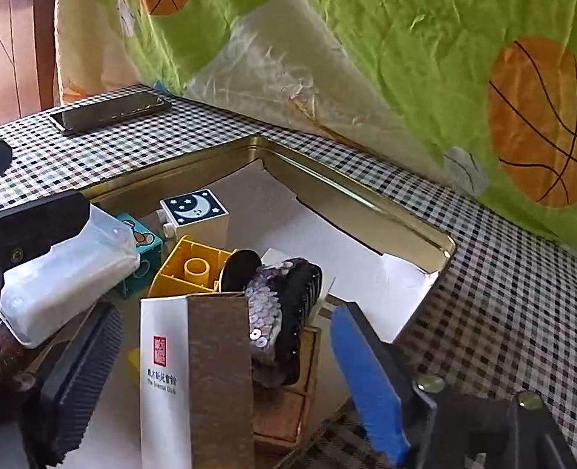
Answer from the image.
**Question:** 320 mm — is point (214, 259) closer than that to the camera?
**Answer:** Yes.

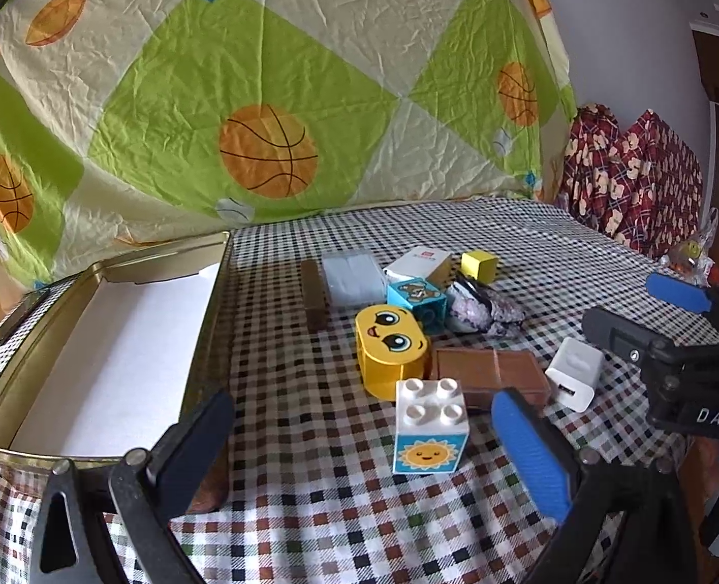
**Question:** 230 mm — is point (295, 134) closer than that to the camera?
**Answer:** No.

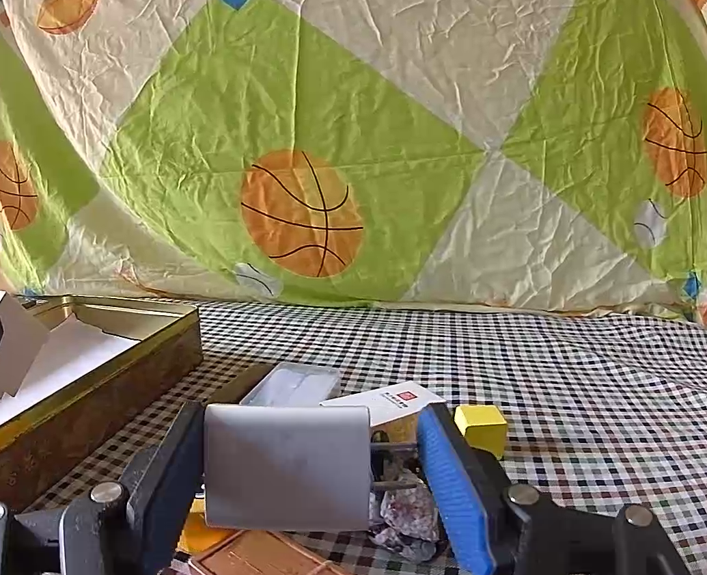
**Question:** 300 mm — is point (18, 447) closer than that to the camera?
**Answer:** Yes.

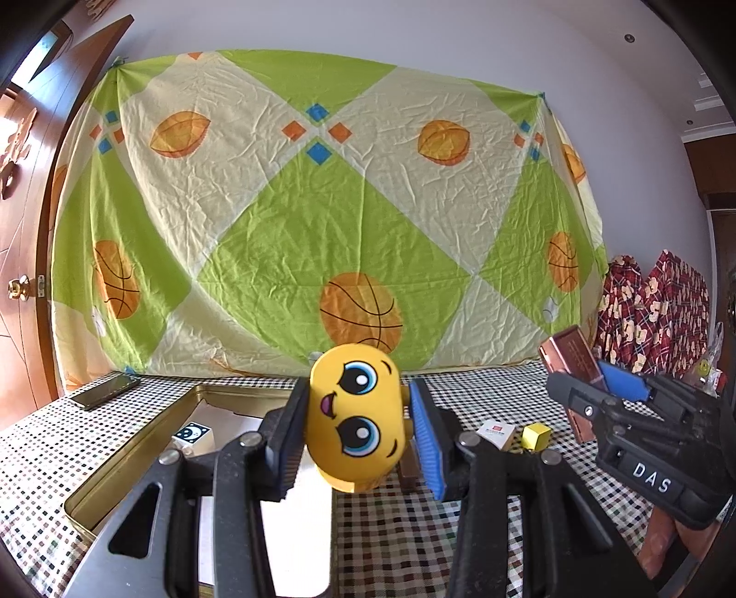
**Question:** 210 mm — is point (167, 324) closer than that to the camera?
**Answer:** No.

